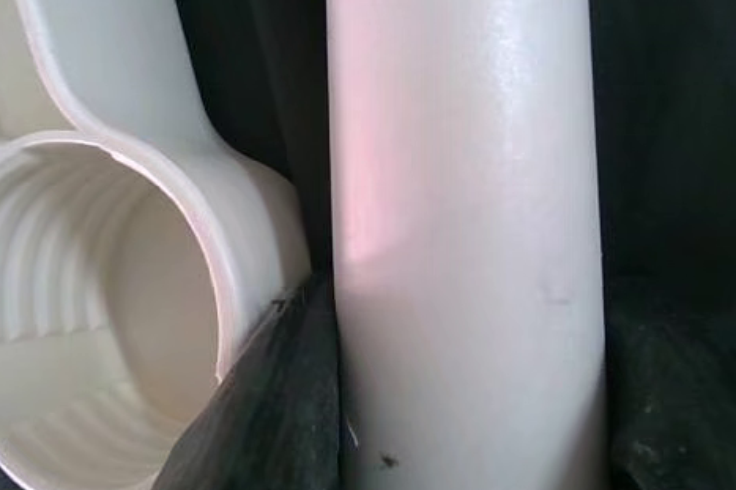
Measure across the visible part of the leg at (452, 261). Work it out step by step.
Actual size ≈ 3.4 cm
Edge pixels: (335, 265), (601, 257)
Size in the image = sqrt((601 - 335)^2 + (265 - 257)^2) = 266 px
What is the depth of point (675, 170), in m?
0.089
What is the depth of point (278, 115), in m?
0.101
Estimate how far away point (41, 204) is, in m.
0.104
